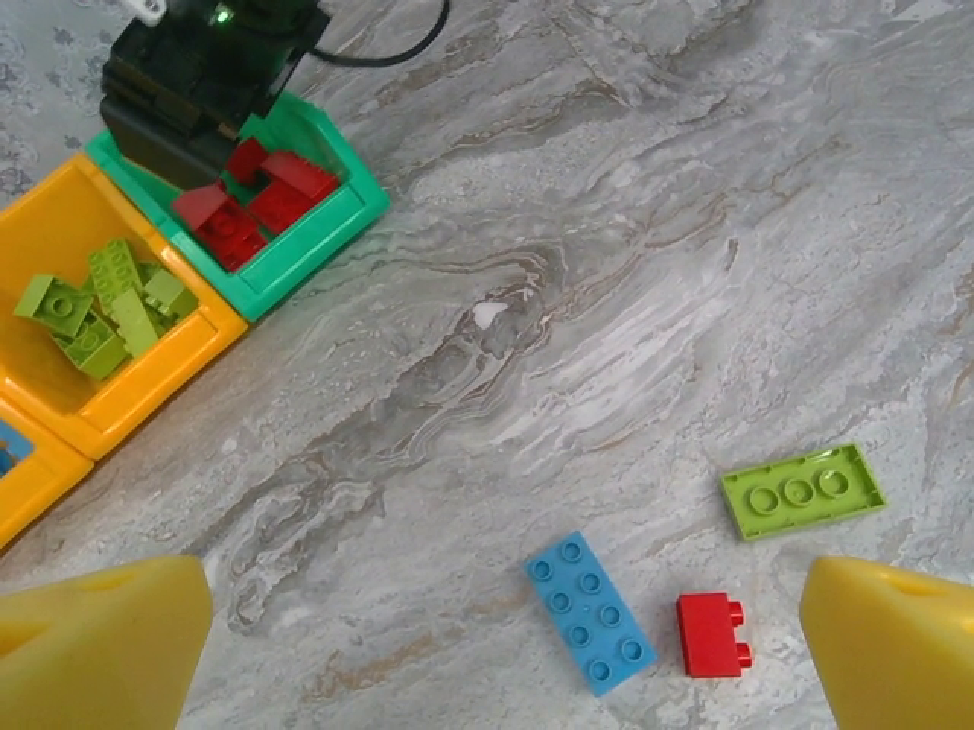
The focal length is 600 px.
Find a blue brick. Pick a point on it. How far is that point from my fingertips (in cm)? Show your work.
Where the fingertips would meet: at (502, 590), depth ≈ 9.3 cm
Blue brick: at (603, 637), depth ≈ 25.8 cm
Forward = object depth - fingertip depth = 25.8 - 9.3 = 16.5 cm
Right of the fingertips ≈ 4.6 cm
Down from the fingertips ≈ 8.3 cm
Straight-line distance = √(forward² + right² + down²) = √(16.5² + 4.6² + 8.3²) = 19.0 cm
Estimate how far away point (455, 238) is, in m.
0.40
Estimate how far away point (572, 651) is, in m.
0.26
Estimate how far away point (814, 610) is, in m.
0.09
